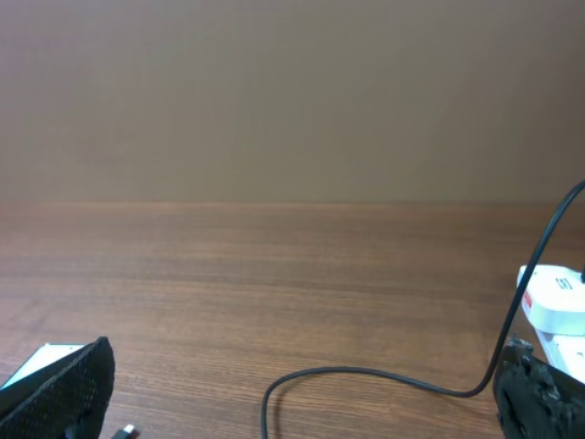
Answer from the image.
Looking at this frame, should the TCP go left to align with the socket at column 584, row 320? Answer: no
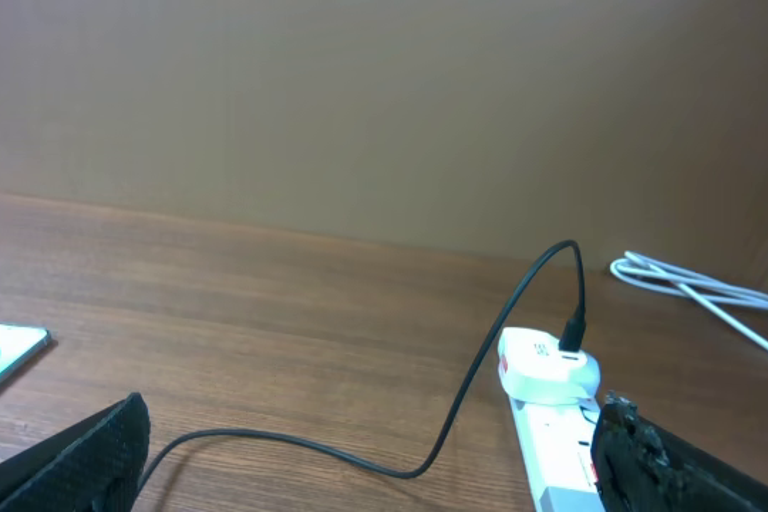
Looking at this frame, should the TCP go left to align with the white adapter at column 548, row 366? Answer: no
